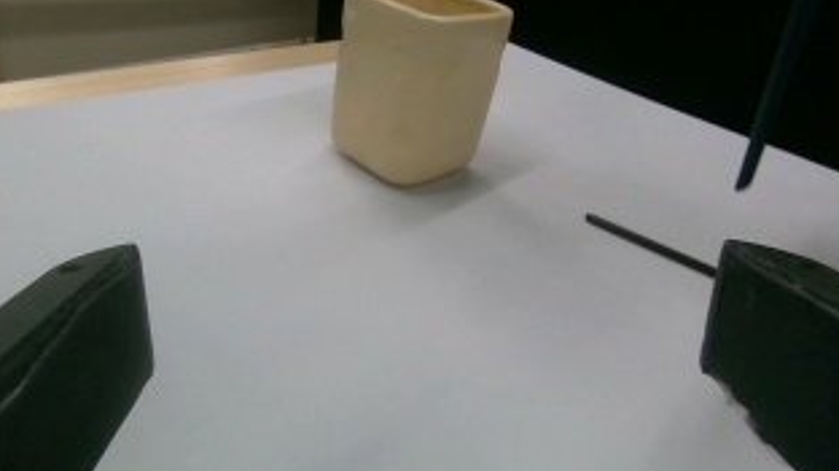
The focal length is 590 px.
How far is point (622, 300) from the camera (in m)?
0.313
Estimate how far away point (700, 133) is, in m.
0.546
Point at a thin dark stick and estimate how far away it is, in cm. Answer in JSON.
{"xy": [654, 246], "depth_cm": 36.0}
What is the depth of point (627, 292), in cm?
32.0
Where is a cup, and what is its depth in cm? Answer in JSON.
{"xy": [426, 30], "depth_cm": 31.6}
